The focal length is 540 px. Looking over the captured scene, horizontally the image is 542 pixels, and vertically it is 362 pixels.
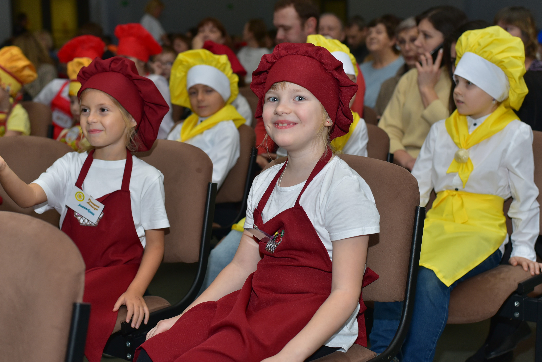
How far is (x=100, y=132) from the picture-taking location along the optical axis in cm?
167

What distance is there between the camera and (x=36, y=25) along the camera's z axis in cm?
1004

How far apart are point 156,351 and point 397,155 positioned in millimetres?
1748

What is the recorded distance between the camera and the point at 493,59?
1896 mm

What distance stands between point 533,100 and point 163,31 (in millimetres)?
7602

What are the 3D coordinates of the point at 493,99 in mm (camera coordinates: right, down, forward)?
(801, -292, 1935)

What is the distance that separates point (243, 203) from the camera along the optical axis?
8.35 feet

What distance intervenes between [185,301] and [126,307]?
0.19m

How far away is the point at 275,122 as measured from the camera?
52.5 inches

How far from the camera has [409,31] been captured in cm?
350

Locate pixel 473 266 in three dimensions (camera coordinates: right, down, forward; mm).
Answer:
(641, 271, 1699)

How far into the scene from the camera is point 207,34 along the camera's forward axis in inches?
186

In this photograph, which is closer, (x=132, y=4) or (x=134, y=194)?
(x=134, y=194)

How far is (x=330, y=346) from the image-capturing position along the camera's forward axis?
4.09ft

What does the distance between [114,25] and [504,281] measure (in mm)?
10200

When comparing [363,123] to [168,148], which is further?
[363,123]

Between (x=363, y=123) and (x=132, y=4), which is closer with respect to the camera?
(x=363, y=123)

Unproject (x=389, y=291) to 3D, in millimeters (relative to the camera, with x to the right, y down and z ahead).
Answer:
(302, 282, 1368)

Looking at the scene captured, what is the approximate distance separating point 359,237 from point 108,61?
0.99 metres

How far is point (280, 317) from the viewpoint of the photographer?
1191mm

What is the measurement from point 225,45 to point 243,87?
2.04ft

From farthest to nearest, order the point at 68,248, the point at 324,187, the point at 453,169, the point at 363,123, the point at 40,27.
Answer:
the point at 40,27 > the point at 363,123 > the point at 453,169 > the point at 324,187 > the point at 68,248

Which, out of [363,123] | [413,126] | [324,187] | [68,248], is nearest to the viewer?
[68,248]
